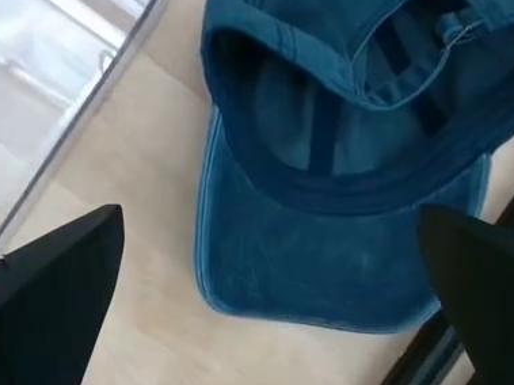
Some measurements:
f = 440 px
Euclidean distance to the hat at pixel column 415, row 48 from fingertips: 210 millimetres
